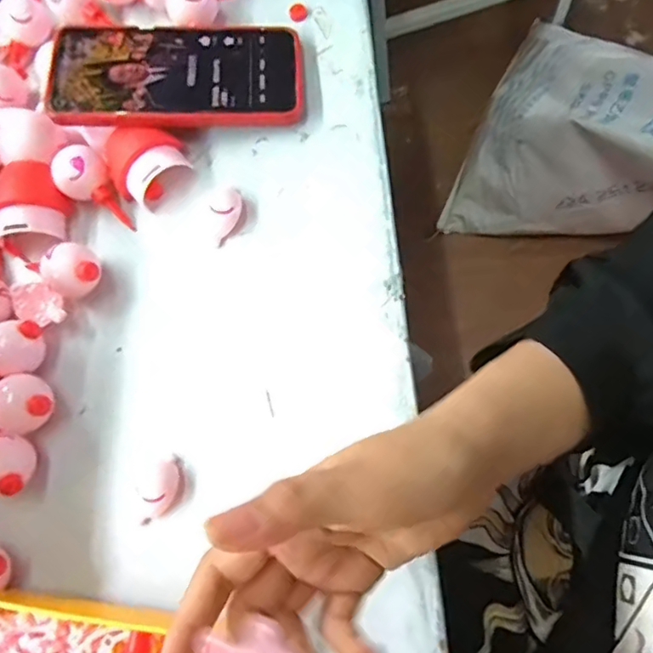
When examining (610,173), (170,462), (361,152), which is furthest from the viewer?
(610,173)

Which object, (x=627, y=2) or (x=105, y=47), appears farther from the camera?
(x=627, y=2)

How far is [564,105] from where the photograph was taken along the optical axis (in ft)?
3.182

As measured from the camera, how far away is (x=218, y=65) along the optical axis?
373 millimetres

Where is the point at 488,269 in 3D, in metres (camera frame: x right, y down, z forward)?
(0.304, -0.108, 1.045)

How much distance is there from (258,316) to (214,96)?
15.0 centimetres

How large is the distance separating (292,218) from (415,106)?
0.950 meters

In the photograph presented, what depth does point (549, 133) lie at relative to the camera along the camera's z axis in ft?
3.183

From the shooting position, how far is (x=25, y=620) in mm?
281

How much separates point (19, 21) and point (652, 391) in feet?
1.557

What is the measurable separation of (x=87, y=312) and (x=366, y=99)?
23.4 cm

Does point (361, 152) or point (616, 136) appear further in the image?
point (616, 136)

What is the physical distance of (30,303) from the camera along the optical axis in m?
0.360

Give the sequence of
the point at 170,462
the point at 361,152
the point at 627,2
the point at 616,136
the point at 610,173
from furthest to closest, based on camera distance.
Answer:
the point at 627,2, the point at 610,173, the point at 616,136, the point at 361,152, the point at 170,462

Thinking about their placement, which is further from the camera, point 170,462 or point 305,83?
point 305,83

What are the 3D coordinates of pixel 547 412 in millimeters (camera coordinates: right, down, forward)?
(99, 39, 249)

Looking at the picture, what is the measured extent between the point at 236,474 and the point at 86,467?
3.74 inches

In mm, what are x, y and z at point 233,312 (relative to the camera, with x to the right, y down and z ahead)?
(-59, -9, 353)

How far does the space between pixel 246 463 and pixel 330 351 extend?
0.267ft

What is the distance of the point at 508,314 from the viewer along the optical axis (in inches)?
39.04

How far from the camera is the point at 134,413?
0.341m

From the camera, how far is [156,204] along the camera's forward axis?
1.232ft

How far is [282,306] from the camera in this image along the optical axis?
13.74 inches
